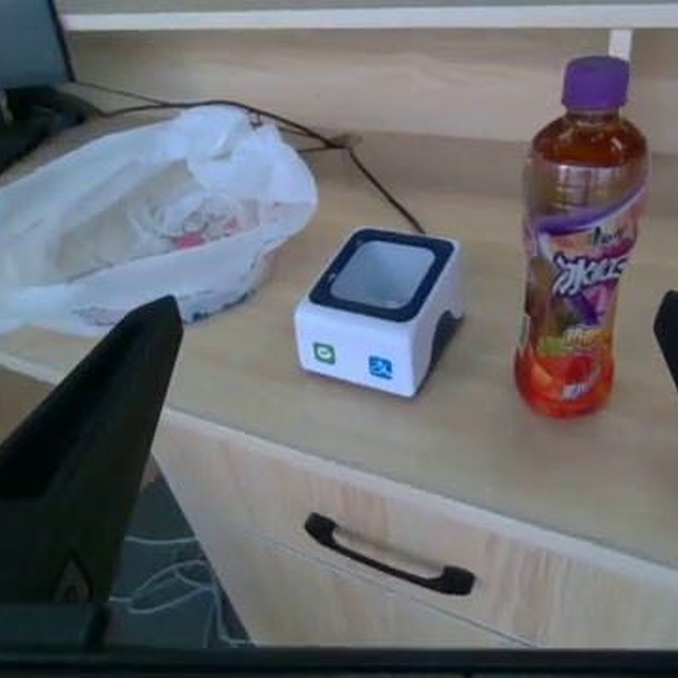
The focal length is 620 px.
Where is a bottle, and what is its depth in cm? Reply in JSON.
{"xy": [588, 159], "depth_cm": 28.7}
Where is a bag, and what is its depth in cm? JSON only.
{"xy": [157, 215], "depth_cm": 68.0}
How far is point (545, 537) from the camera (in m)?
0.344
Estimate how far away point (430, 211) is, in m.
0.634
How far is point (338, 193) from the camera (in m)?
0.693
